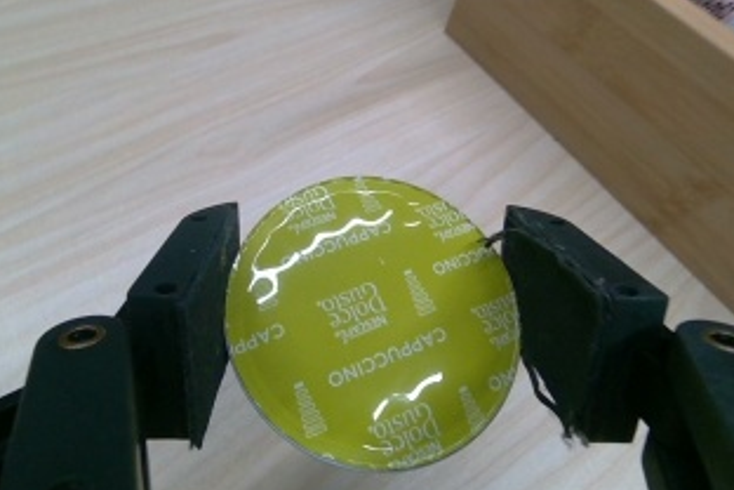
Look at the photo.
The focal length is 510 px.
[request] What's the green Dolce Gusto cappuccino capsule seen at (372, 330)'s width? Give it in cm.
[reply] about 4.8cm
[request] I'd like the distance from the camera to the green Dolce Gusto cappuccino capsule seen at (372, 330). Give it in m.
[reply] about 0.083m
